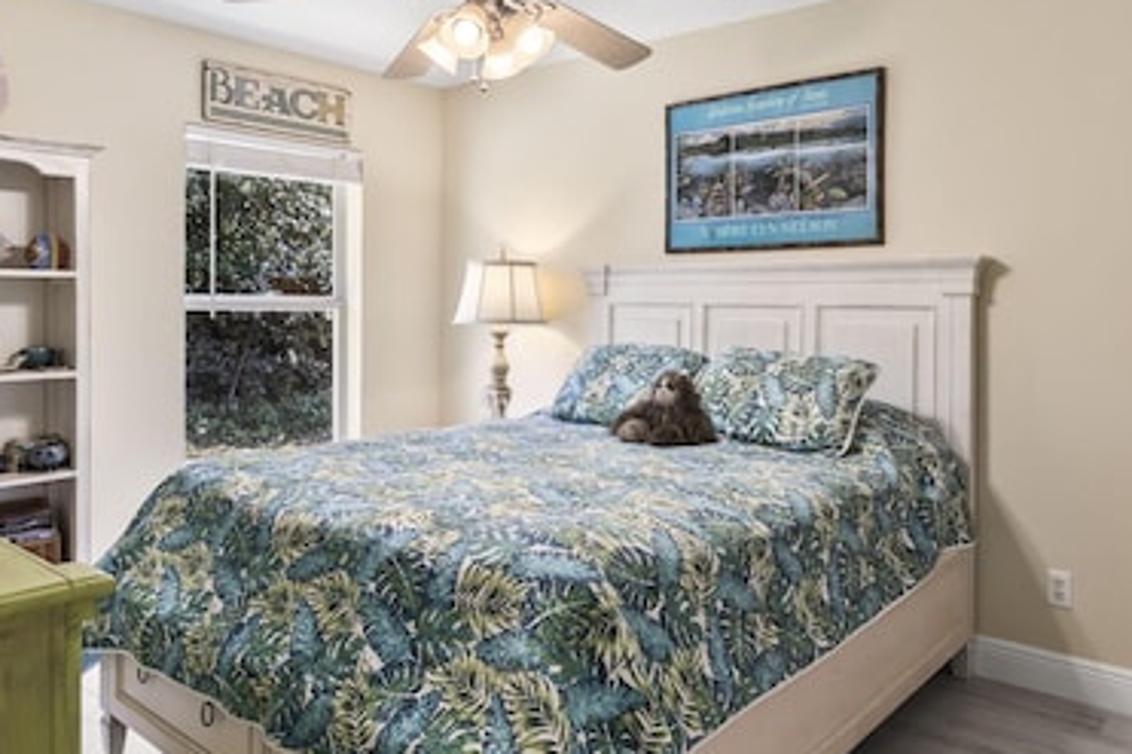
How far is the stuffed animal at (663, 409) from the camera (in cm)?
296.7
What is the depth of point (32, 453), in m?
3.23
